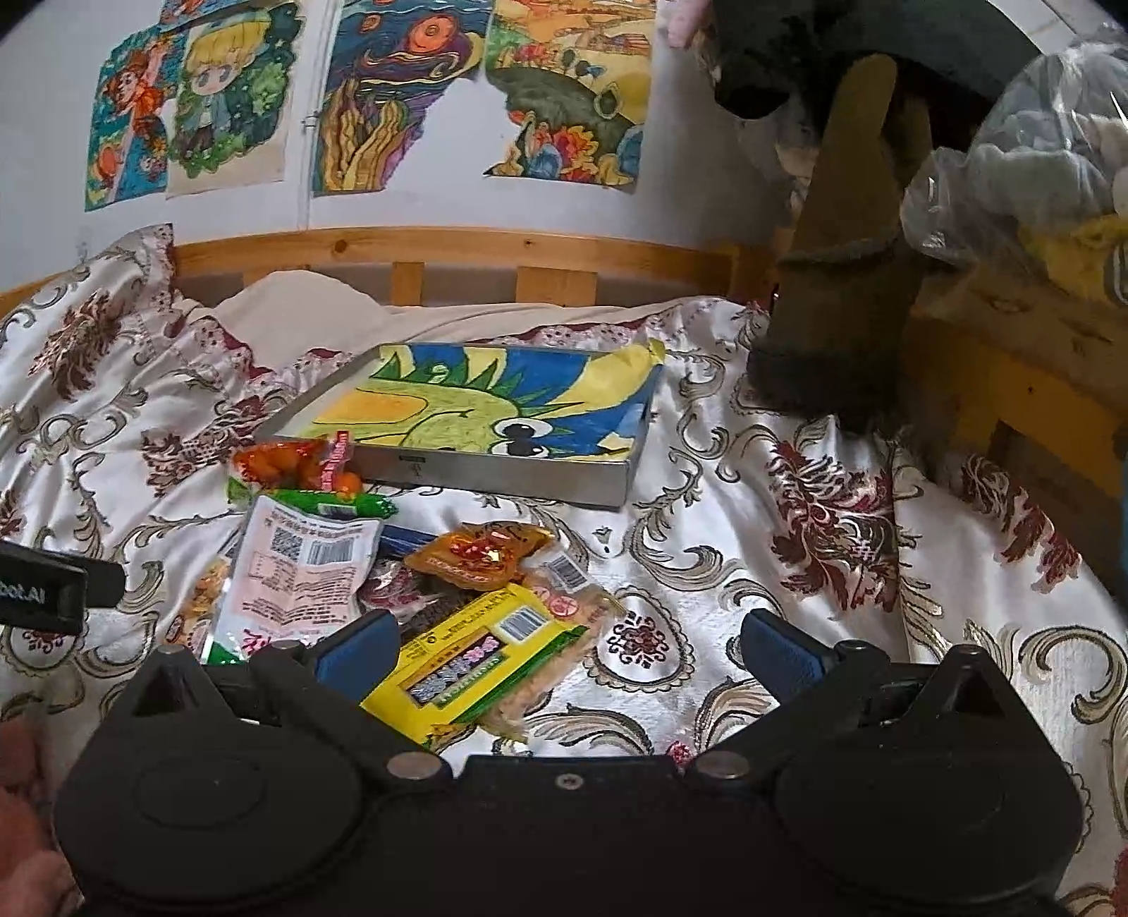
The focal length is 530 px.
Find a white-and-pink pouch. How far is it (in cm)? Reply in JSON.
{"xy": [297, 579], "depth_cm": 28.9}
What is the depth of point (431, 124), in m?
0.658
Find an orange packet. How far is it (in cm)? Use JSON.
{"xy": [297, 463], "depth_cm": 38.9}
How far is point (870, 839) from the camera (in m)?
0.038
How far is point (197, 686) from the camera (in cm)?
6.3
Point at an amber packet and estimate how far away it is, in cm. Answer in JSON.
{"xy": [480, 558], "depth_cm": 30.8}
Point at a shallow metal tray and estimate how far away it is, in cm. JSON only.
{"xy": [508, 475], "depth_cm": 38.4}
